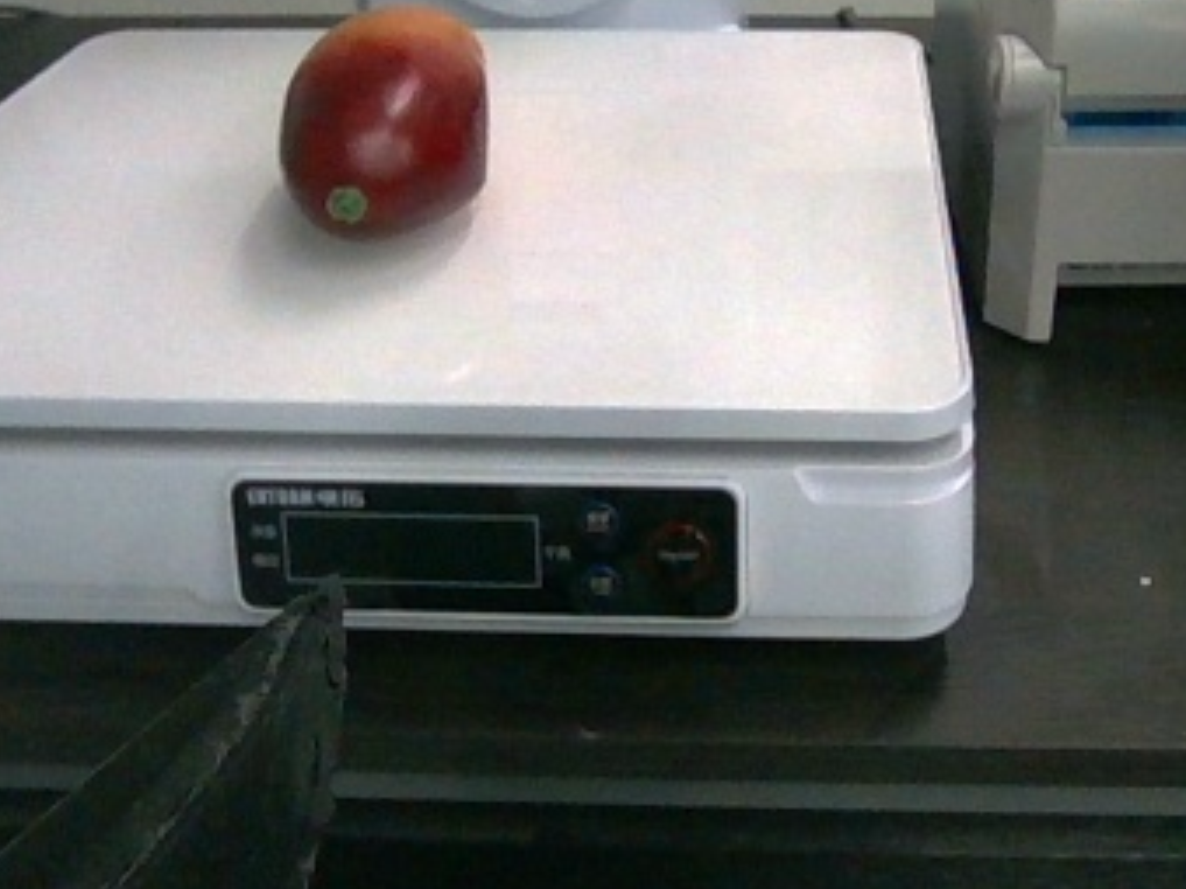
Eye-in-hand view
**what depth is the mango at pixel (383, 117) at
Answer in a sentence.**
The estimated depth of the mango at pixel (383, 117) from the camera is 40.1 centimeters.

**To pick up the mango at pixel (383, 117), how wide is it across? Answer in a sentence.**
Measured across, the mango at pixel (383, 117) comes to 5.9 centimeters.

